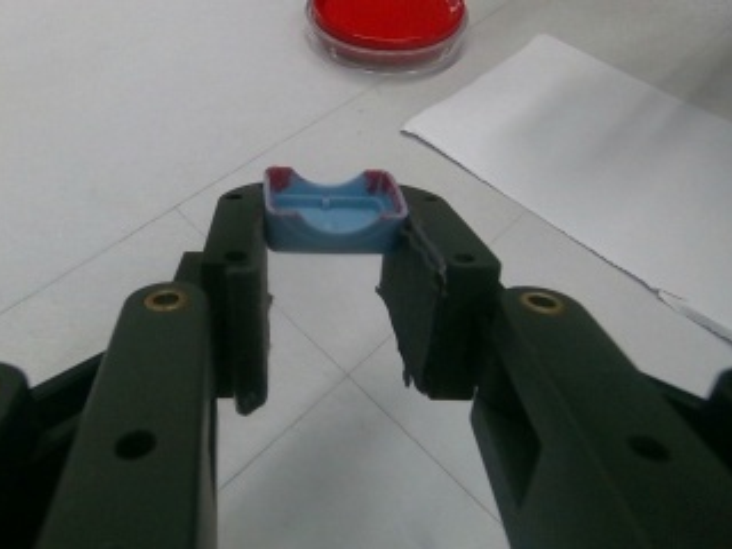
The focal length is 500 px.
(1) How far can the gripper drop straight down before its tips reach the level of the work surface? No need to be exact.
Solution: The fingertips are 0.06 m off the work surface.
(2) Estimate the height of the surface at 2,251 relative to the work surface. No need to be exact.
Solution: Relative to the work surface, the height of the surface at 2,251 is 0.00 m.
